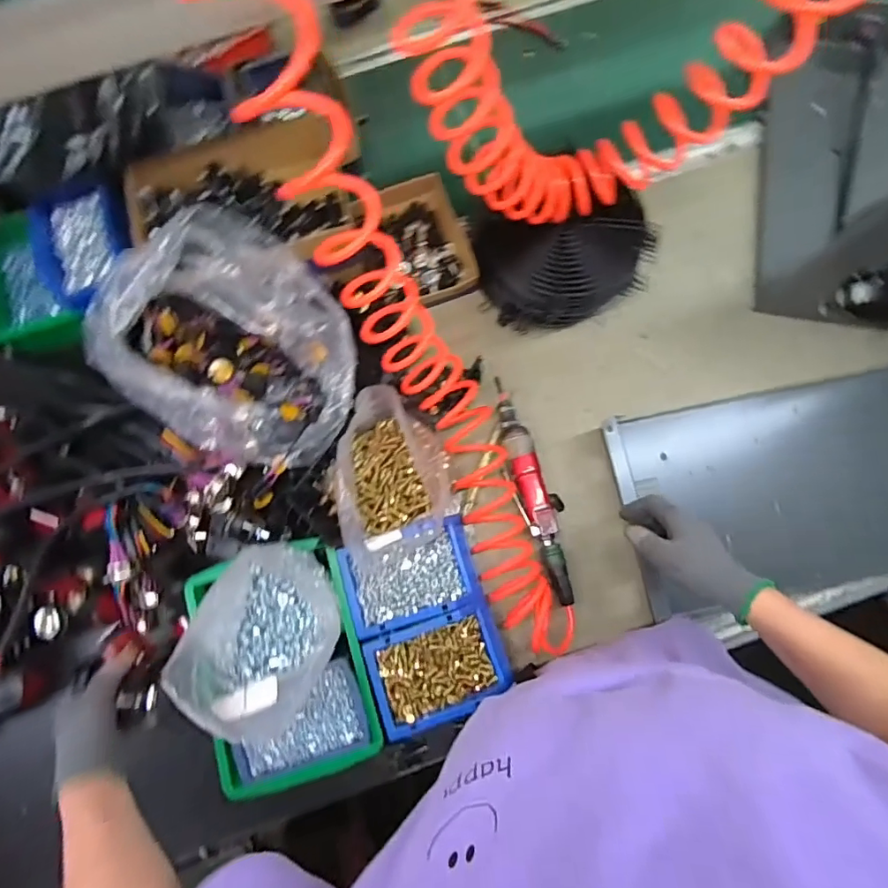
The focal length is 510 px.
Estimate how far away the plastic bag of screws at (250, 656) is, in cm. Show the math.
Edges: (311, 553), (205, 732)
True size ≈ 22.4 cm
Size in pixels = sqrt((311 - 205)^2 + (732 - 553)^2) = 208 px
Distance = focal length * true size / size in pixels = 510 * 22.4 / 208 = 54.9 cm
